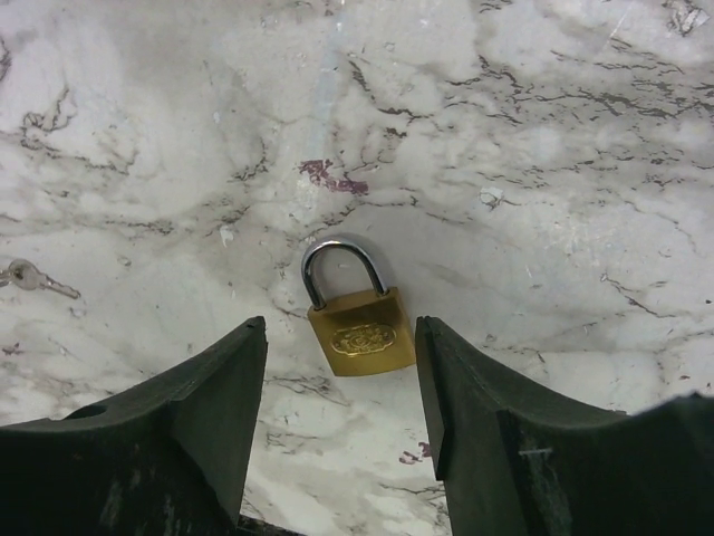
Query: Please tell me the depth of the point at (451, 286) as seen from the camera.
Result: 6.5 in
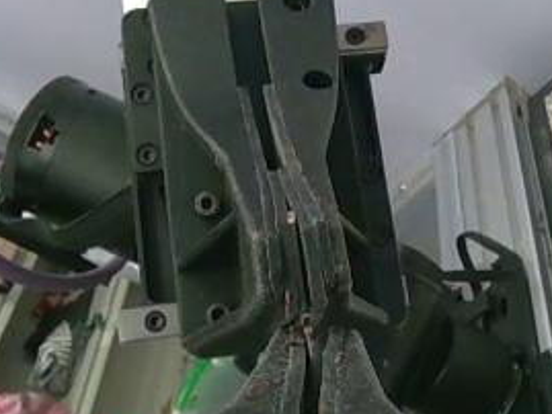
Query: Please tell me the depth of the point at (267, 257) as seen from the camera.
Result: 5.6 in
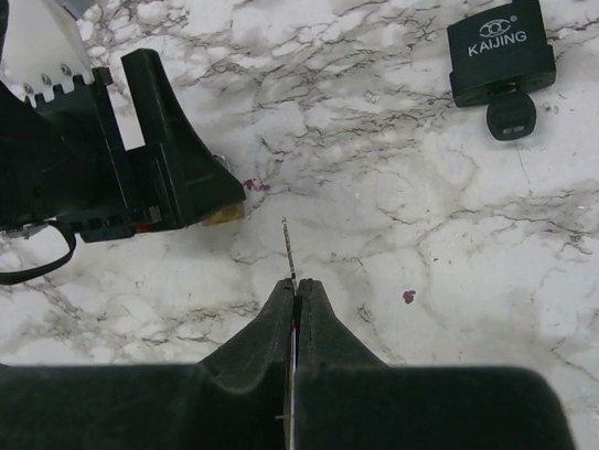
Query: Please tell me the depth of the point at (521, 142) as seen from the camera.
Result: 10.2 in
